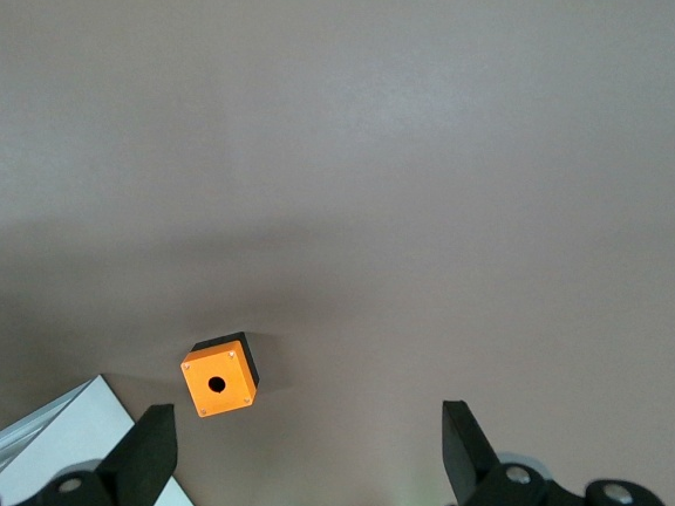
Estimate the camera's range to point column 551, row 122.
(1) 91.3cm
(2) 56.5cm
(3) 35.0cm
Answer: 2
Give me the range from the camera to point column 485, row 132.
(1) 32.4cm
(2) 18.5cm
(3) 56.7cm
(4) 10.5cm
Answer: 3
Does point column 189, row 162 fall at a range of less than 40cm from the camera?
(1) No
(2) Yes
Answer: 1
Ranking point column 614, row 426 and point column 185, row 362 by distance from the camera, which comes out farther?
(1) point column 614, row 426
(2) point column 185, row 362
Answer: 1
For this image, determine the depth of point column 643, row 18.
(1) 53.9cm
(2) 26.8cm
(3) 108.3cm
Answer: 1
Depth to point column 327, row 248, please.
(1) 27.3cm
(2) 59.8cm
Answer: 2
